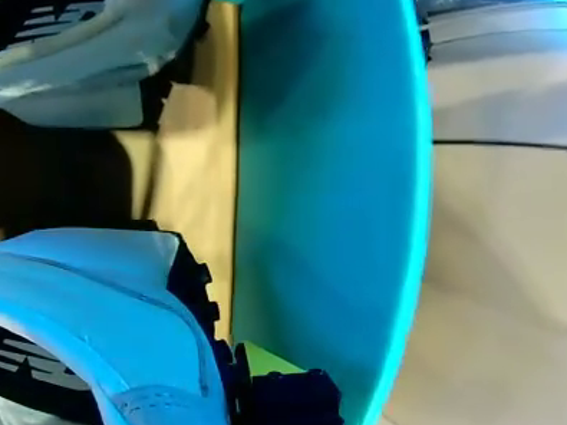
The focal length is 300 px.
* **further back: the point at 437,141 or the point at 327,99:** The point at 437,141.
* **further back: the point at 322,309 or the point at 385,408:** The point at 385,408.
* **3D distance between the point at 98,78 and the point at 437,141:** 139.2 centimeters.
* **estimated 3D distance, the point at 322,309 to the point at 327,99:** 9.3 centimeters.
